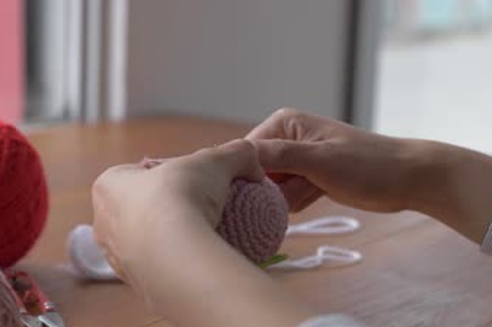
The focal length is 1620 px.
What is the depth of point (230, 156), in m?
0.949
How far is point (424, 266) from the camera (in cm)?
119.9
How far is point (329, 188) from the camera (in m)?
1.093
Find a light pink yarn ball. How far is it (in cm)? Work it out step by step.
Location: (255, 220)
Edges: (254, 183), (255, 262)
Size in the image = √((255 - 254)² + (262 - 183)²) = 79 px
Actual size ≈ 4.7 cm
Distance = focal length · actual size / size in the image = 1620 · 4.7 / 79 = 96.4 cm
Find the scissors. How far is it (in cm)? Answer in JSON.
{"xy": [34, 303], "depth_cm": 107.2}
